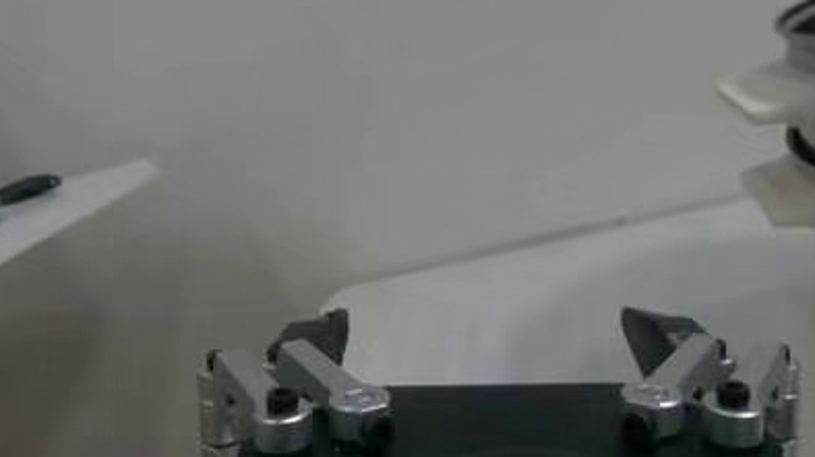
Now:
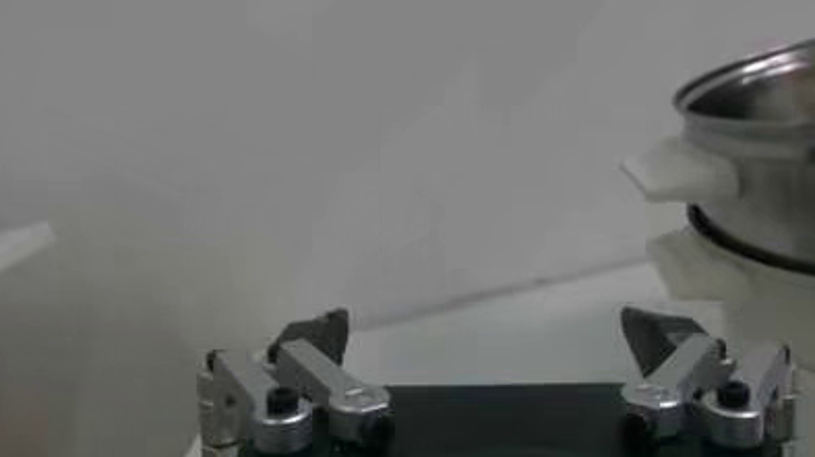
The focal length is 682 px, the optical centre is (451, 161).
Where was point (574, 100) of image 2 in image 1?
[661, 35]
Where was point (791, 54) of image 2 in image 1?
out of view
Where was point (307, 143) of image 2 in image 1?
[391, 83]
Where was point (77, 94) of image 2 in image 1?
[173, 37]
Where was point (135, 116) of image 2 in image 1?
[227, 58]
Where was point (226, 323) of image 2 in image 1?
[315, 258]
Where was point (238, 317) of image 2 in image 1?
[327, 252]
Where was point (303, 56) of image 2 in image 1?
out of view
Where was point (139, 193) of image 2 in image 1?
[232, 133]
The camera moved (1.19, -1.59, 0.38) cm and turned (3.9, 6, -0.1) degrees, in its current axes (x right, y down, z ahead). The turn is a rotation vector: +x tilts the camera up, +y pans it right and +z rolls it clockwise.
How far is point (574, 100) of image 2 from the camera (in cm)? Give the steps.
Match in image 1: (661, 35)
Lens distortion: small
Corrected for the turn = (661, 35) rotated by (-3.9, -6, 0.1) degrees = (583, 85)
Parallax in y = 85 - 100 = -15 px
Pixels from centre = 85 - 161 = -76 px
Depth = (focal length · move down - pixels from centre · move ahead) / parallax = (682 · (-1.59) - (-76) · 0.38) / (-15) = (-1084.38 - (-28.88)) / (-15) = -1055.5 / (-15) = 70.4 cm
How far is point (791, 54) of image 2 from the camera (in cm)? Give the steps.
Match in image 1: out of view, so can't triangulate
Estimated depth ≈ 48.5 cm
